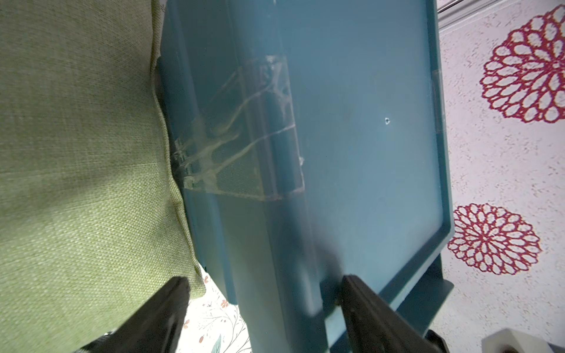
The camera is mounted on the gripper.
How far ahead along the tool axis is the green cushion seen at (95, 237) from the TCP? 3.5 centimeters
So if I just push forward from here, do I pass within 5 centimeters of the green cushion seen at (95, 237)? No
